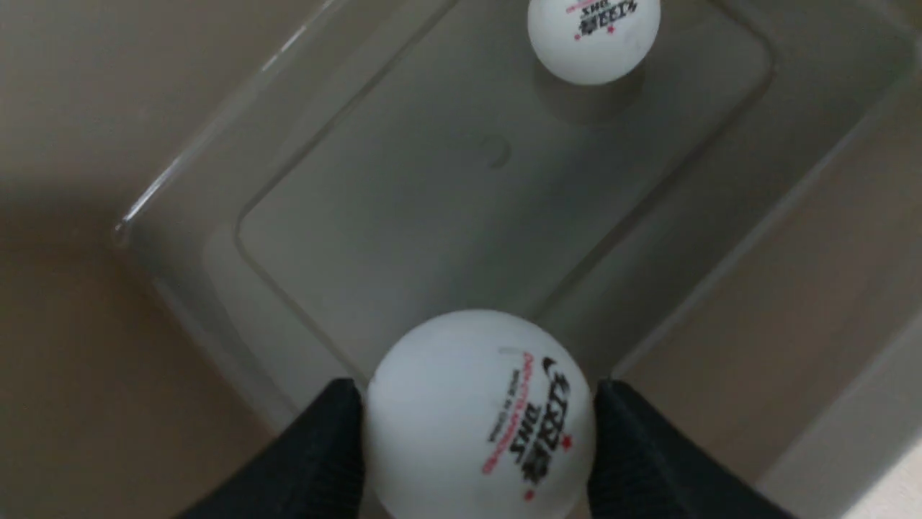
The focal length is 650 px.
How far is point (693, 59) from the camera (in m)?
0.216
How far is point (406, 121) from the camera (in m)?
0.227
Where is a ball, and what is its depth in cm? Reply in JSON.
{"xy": [478, 426], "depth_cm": 9.7}
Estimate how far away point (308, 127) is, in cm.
23.2
